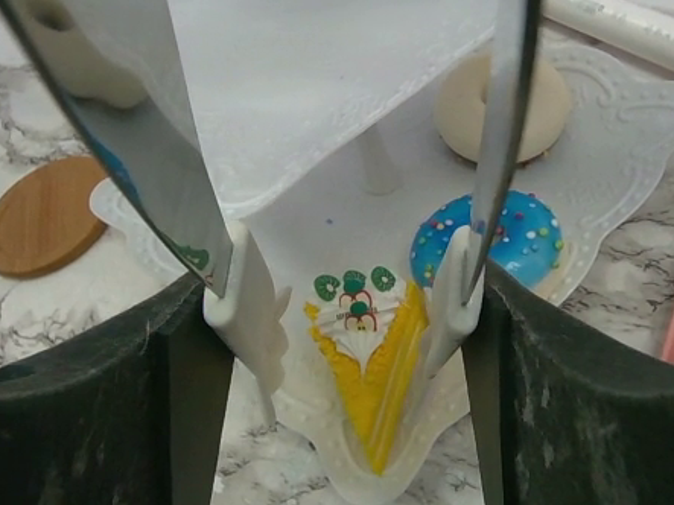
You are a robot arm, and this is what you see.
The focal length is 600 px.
how far in front of the tool tip is the small toy pastry at (x=530, y=248), along the approach
(in m) 0.053
what's the side-to-side gap from the fingers to the small toy pastry at (x=530, y=248)
(in m) Use signs: + is right. 0.067
Fingertips: closer than 0.1 metres to the white tiered-stand plate at (x=292, y=69)? (yes/no) yes
